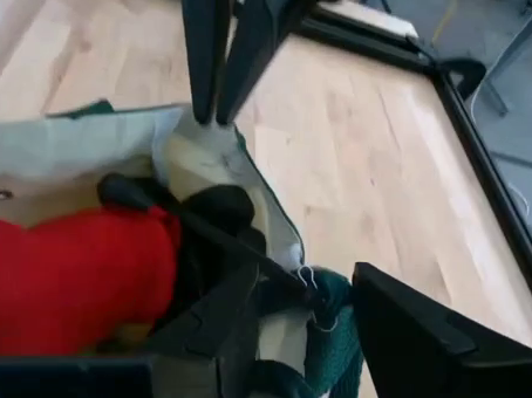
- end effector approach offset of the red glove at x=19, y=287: 1.1 cm
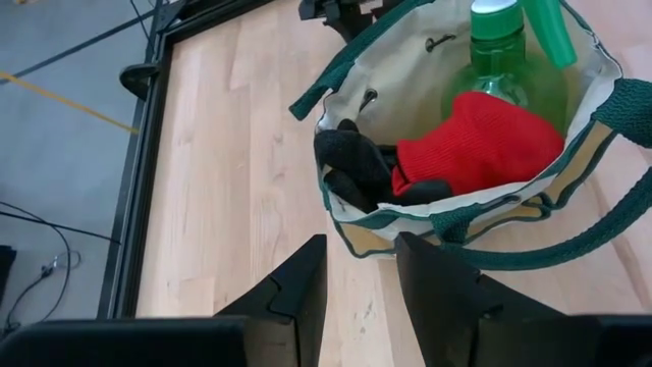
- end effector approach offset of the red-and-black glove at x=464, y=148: 9.7 cm
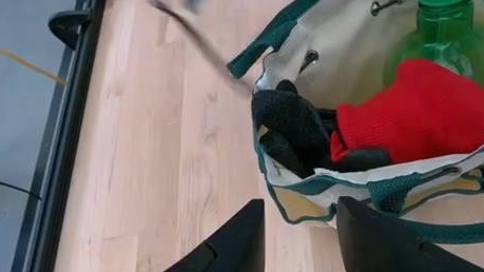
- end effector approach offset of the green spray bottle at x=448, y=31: 13.5 cm
